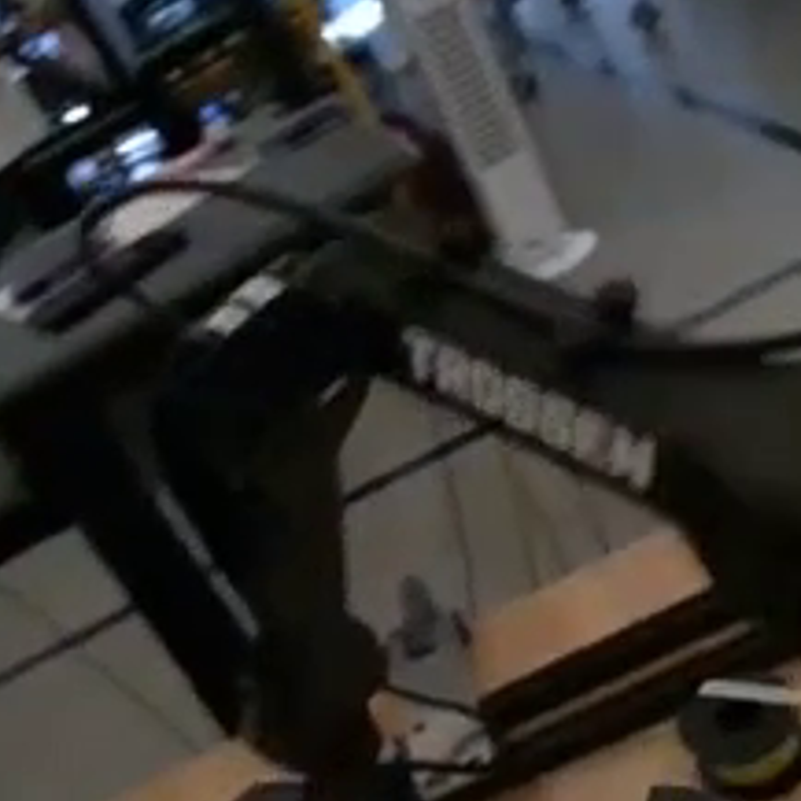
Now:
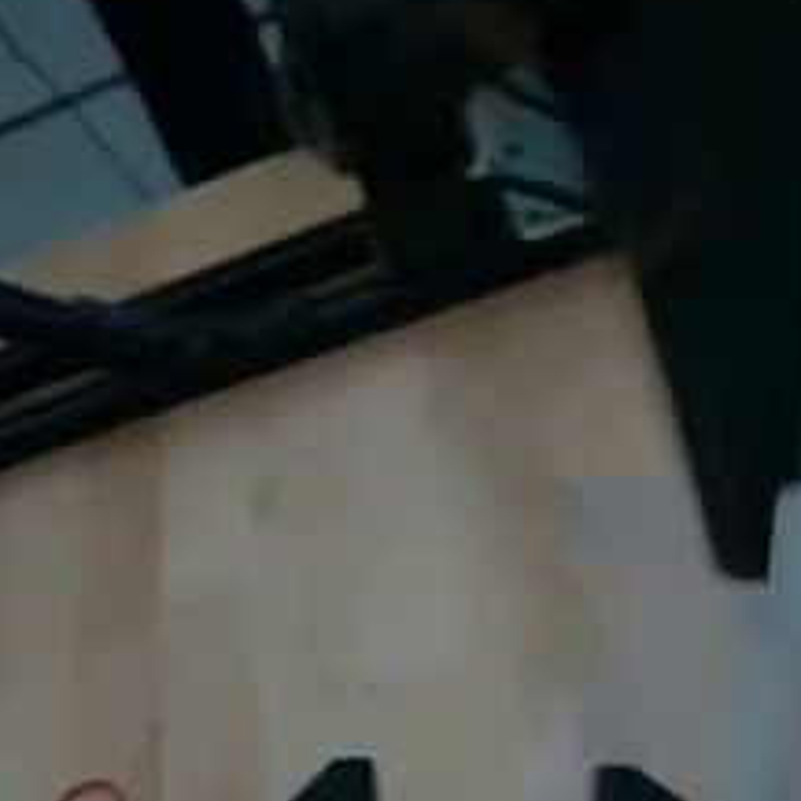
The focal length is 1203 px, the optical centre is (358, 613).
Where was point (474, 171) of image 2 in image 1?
[383, 756]
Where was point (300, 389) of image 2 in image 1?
out of view
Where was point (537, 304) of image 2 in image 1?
out of view
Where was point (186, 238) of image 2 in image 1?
[198, 794]
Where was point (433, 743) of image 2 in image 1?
out of view
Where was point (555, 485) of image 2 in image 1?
out of view
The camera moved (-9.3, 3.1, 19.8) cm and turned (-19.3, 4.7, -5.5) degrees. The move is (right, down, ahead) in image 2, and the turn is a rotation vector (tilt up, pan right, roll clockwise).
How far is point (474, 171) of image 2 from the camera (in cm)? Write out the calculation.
Same point in image 1: (383, 756)
Lens distortion: small
Without the rotation = (383, 756) rotated by (19.3, -4.7, 5.5) degrees = (289, 343)
Disparity in x = 289 - 474 = -185 px
Pixels from centre = 289 - 358 = -69 px
Depth = (focal length * move right - pixels from centre * move ahead) / disparity = (1203 * (-9.3) - (-69) * 19.8) / (-185) = (-11187.9 - (-1366.2)) / (-185) = -9821.7 / (-185) = 53.1 cm
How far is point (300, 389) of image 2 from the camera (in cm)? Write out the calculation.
Same point in image 1: out of view, so can't triangulate
Estimated depth ~ 56.3 cm
